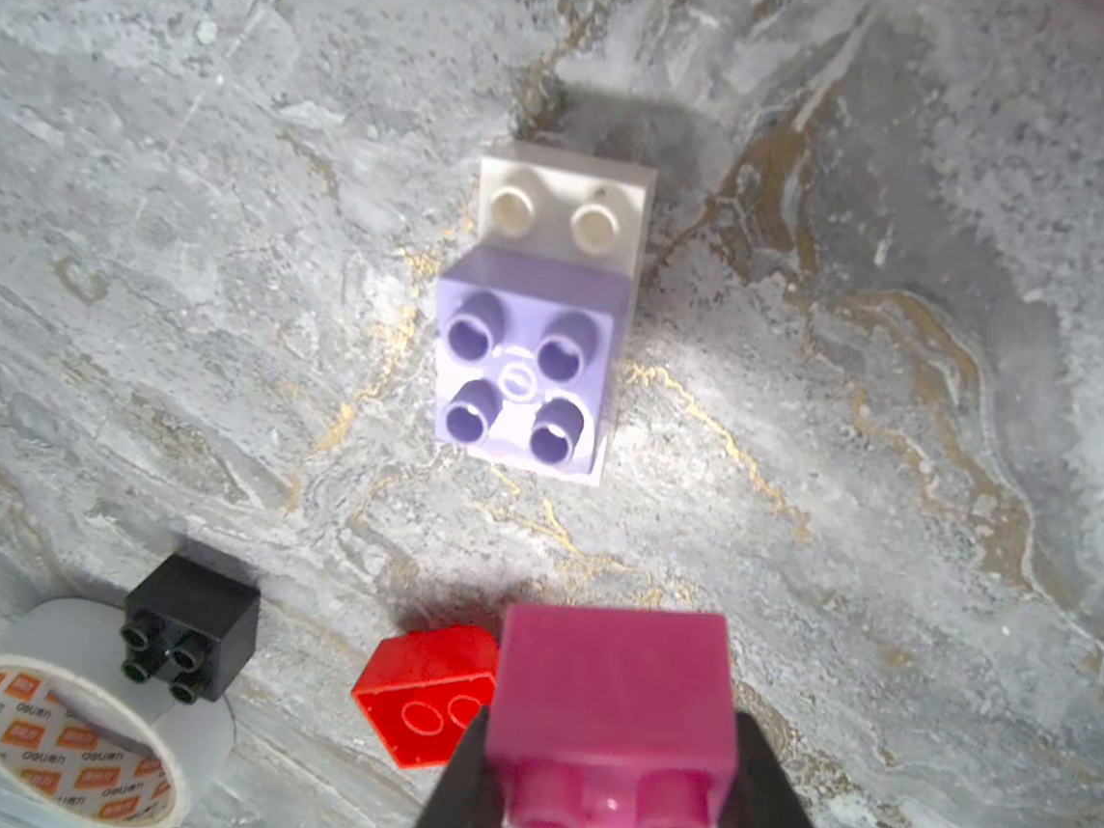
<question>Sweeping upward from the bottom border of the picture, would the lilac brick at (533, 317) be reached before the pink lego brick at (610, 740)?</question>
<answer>no</answer>
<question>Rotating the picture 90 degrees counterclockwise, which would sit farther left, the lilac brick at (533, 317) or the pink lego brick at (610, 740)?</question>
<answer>the lilac brick</answer>
